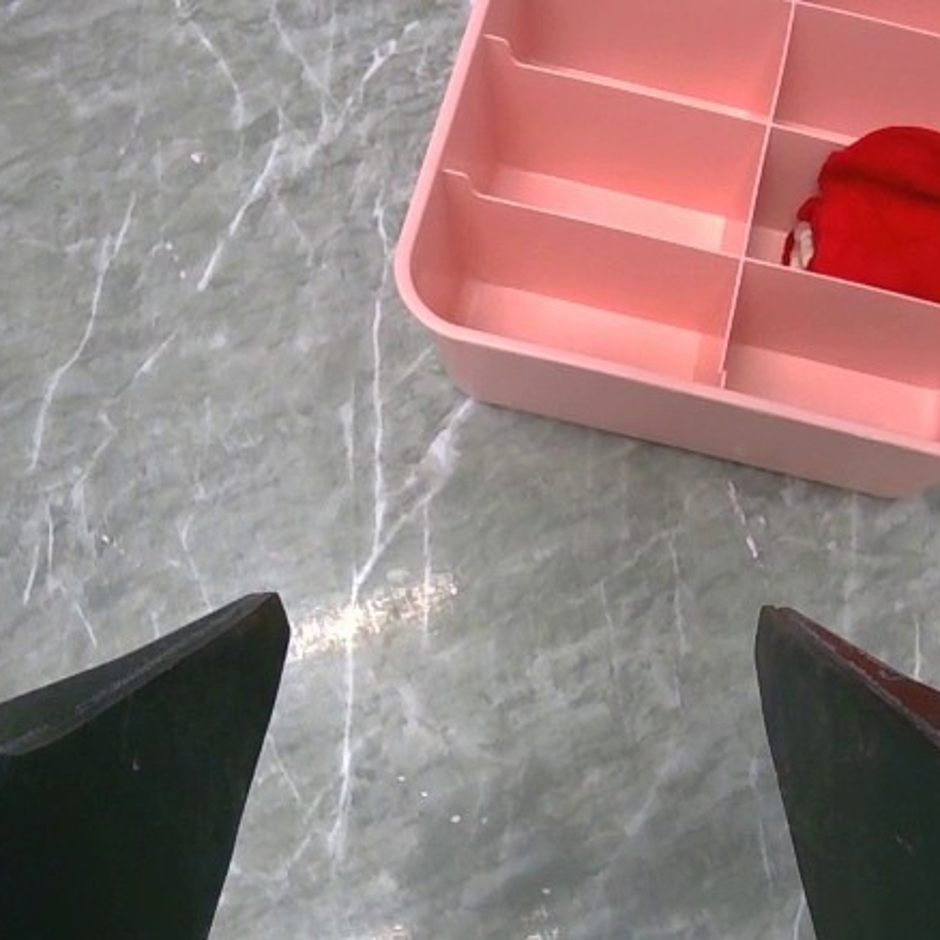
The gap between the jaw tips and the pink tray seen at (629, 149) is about 270 millimeters.
